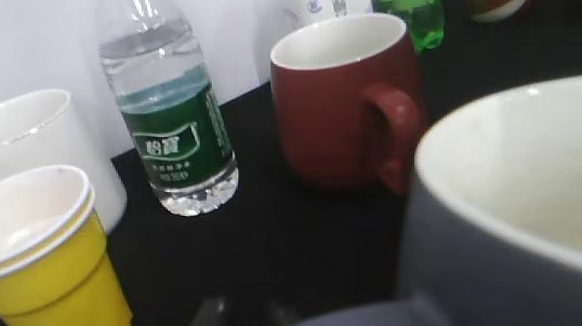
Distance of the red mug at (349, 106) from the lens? 10.8 in
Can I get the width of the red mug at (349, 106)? 3.1 in
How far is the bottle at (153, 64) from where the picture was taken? 11.4 in
